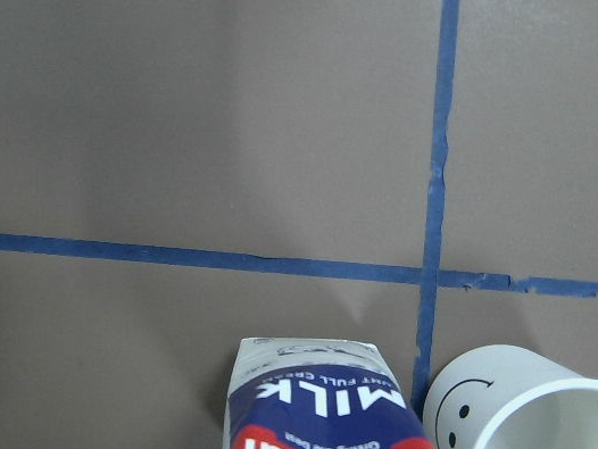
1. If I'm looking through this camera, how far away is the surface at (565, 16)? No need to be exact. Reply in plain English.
Somewhere near 12 in.
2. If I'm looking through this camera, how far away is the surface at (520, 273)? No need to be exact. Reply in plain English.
Somewhere near 12 in.
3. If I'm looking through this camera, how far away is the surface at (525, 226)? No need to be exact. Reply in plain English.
Somewhere near 12 in.
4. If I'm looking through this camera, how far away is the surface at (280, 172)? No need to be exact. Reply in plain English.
Somewhere near 12 in.
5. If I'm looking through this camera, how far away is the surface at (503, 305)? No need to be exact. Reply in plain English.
Somewhere near 12 in.
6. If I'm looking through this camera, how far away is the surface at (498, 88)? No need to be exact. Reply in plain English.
Somewhere near 12 in.
